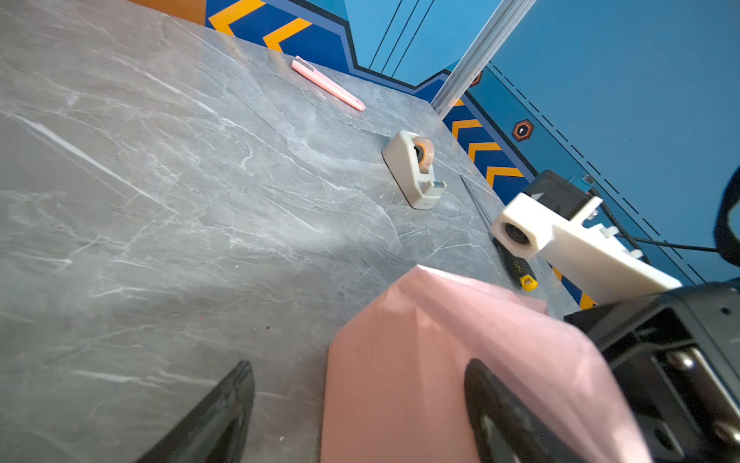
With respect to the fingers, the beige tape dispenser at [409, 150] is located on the right.
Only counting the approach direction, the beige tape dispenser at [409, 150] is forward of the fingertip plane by 13.4 inches.
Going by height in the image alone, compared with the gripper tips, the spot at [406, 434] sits lower.
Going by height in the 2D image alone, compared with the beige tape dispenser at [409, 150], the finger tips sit lower.
